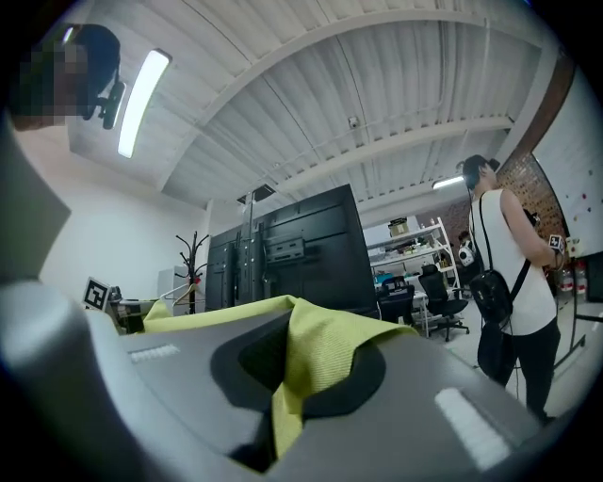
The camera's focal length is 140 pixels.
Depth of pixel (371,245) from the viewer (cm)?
275.1 centimeters

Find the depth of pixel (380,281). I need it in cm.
236.4 centimeters

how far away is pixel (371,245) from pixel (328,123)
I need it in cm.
231.0 centimeters

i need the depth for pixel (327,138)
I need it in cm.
156.4 centimeters

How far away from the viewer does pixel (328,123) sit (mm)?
1365 millimeters

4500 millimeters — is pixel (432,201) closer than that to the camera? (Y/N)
Y

